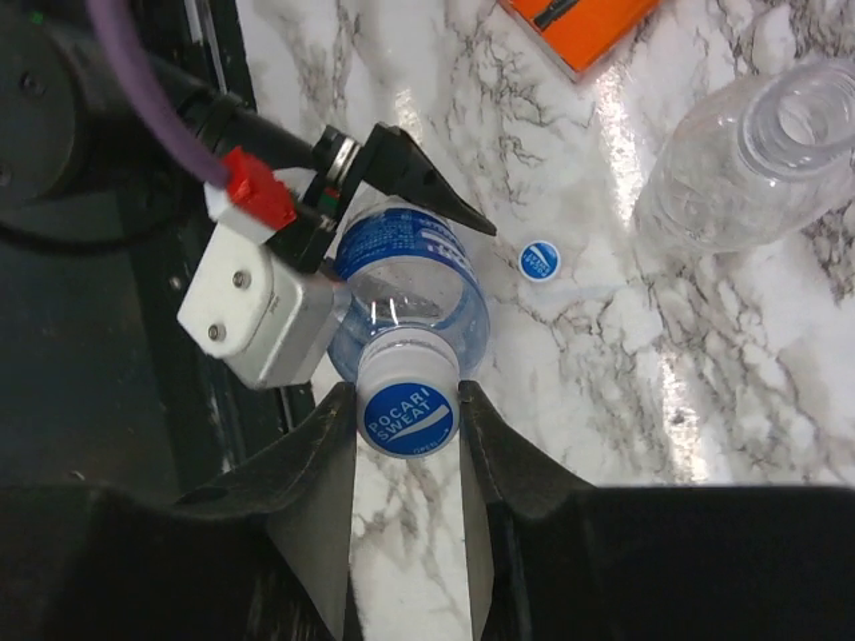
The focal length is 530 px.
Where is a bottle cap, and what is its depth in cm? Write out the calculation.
Pixel: (539, 257)
Edge pixels: (519, 261), (560, 261)
Apparent size = 560 − 519 = 41 px
Physical size ≈ 2.8 cm
Depth = focal length × physical size ÷ apparent size = 530 × 2.8 ÷ 41 = 36.2 cm
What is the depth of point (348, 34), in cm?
40.1
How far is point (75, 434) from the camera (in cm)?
52.7
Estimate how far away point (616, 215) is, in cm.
35.4
